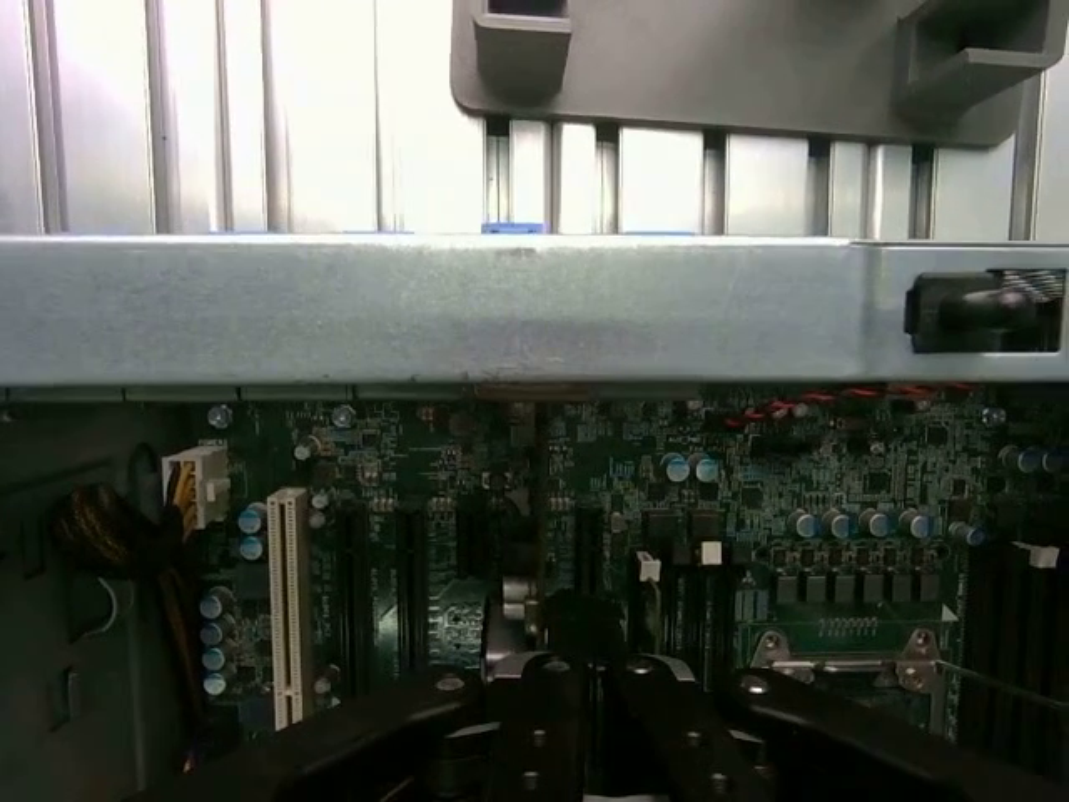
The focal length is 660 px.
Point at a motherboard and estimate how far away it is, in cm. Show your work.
Pixel: (792, 530)
Endpoints: (202, 565), (968, 560)
Size in the image = sqrt((968 - 202)^2 + (565 - 560)^2) = 766 px
True size ≈ 27.2 cm
Depth = focal length * true size / size in the image = 660 * 27.2 / 766 = 23.4 cm
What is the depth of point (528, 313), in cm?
7.5
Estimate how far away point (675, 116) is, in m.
0.235
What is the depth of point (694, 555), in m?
0.217
